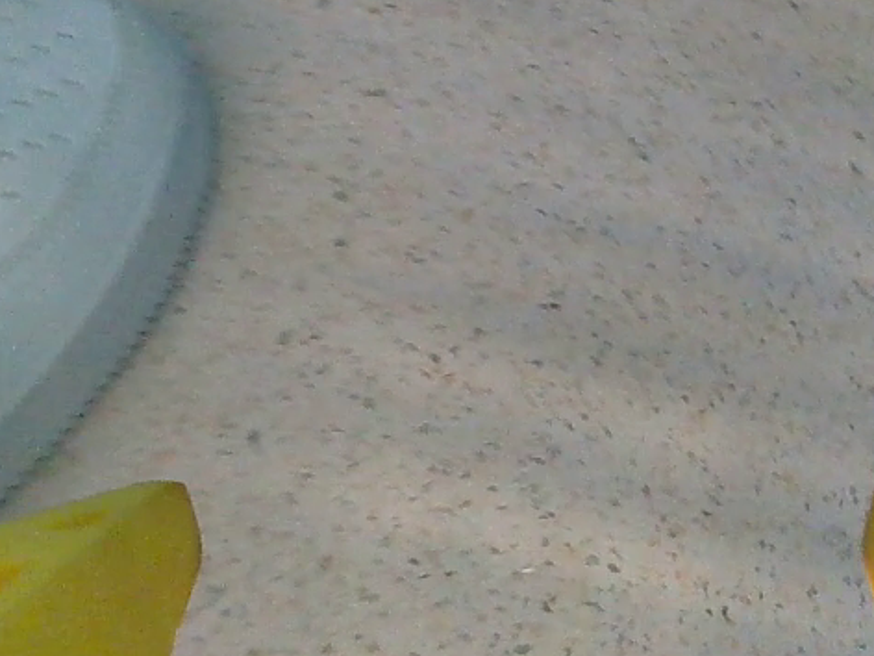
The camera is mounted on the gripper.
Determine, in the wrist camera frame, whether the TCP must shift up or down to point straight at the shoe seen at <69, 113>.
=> up
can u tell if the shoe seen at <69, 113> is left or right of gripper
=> left
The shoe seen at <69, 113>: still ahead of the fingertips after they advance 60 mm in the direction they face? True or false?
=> true
